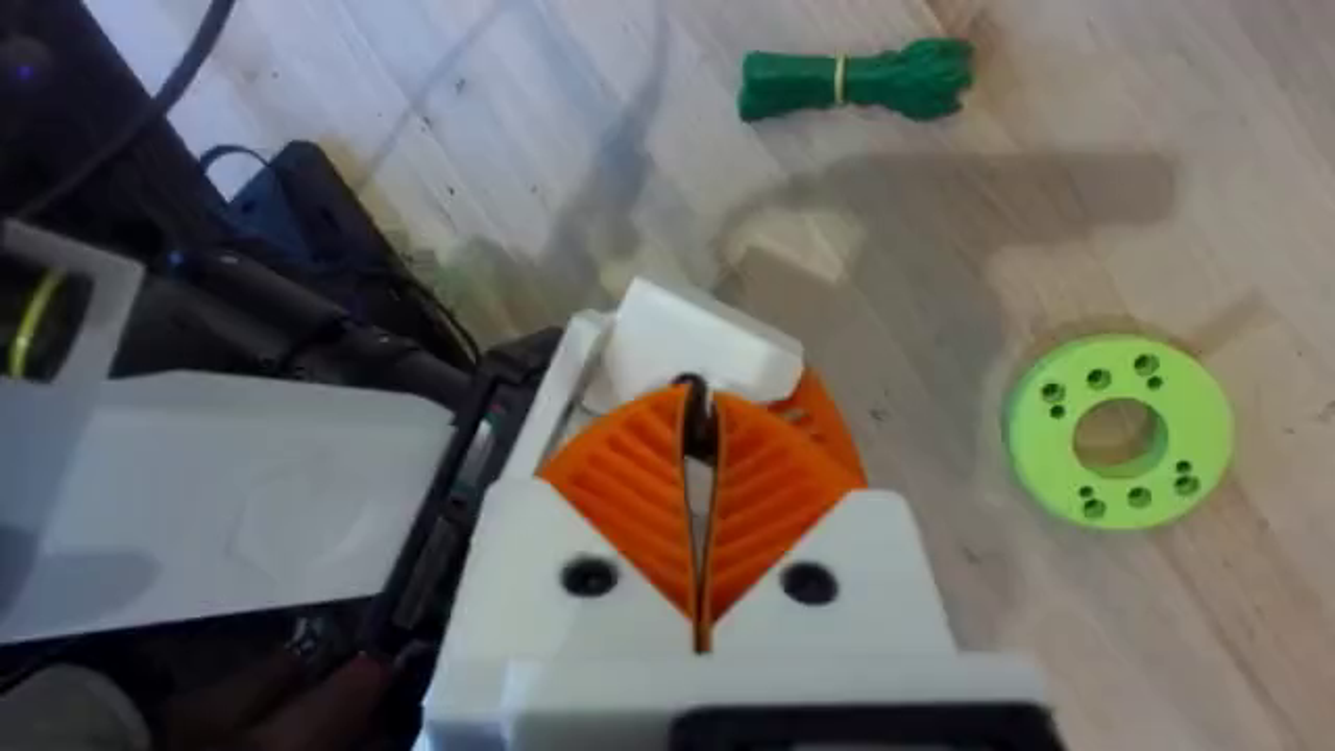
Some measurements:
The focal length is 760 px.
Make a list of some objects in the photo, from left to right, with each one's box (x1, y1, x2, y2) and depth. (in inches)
- white plastic panel: [0, 373, 453, 640], 6.4 in
- white plastic panel: [0, 223, 142, 638], 5.3 in
- white plastic panel: [503, 311, 611, 478], 8.0 in
- white plastic panel: [584, 277, 803, 413], 8.2 in
- green bundled cord: [738, 38, 972, 121], 12.4 in
- lime green plastic ring: [1005, 336, 1233, 530], 12.9 in

